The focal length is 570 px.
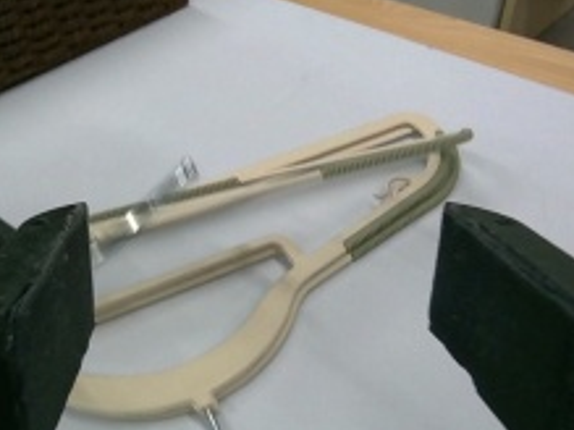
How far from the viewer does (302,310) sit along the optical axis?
0.928ft

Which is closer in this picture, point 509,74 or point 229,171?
point 229,171

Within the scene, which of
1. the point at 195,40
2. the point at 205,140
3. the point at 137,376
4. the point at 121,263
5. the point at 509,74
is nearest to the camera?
the point at 137,376

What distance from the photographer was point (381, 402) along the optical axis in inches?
9.80

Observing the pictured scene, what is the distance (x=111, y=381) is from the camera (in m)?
0.250

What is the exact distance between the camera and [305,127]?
393 mm

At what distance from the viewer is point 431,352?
0.875ft

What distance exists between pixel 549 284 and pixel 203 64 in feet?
1.362

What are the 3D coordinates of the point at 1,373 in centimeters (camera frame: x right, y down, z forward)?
(-3.5, 1.9, 6.6)

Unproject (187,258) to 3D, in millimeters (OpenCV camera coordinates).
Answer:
(-55, 24, 308)

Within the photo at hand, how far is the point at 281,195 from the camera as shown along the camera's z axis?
1.128 ft

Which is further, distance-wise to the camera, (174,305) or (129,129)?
(129,129)

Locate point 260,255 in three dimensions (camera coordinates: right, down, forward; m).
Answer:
(-0.015, 0.022, 0.307)

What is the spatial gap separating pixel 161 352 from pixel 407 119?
0.224 m

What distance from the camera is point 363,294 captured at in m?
0.290

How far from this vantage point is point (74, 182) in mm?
355

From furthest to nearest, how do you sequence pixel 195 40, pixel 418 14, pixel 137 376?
pixel 418 14 → pixel 195 40 → pixel 137 376

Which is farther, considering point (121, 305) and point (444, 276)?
point (121, 305)

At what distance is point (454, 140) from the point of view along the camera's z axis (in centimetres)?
36.6

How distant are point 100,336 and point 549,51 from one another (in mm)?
423

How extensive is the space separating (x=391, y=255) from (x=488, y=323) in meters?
0.217

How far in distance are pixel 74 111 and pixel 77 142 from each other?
0.138ft

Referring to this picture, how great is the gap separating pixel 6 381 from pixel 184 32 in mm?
474
